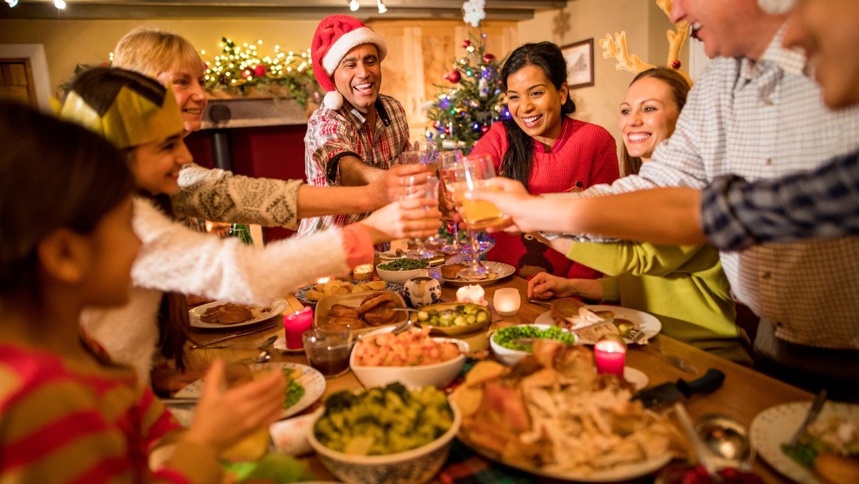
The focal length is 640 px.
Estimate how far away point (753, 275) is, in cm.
115.5
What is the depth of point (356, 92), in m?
2.093
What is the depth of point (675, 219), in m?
0.951
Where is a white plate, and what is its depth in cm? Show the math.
Location: (305, 382)
Edges: (176, 392), (324, 383)
Apparent size = √((324 - 176)² + (392 - 383)²) = 148 px
Real size ≈ 24.3 cm
Depth = focal length × real size / apparent size = 640 × 24.3 / 148 = 105.1 cm
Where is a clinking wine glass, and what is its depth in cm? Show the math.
Location: (475, 209)
Edges: (473, 155), (478, 278)
Apparent size = √((478 - 473)² + (278 - 155)²) = 123 px
Real size ≈ 23.0 cm
Depth = focal length × real size / apparent size = 640 × 23.0 / 123 = 119.7 cm
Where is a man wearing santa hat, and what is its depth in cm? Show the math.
Location: (351, 116)
Edges: (349, 16), (353, 221)
Apparent size = √((353 - 349)² + (221 - 16)²) = 205 px
Real size ≈ 66.9 cm
Depth = focal length × real size / apparent size = 640 × 66.9 / 205 = 208.9 cm
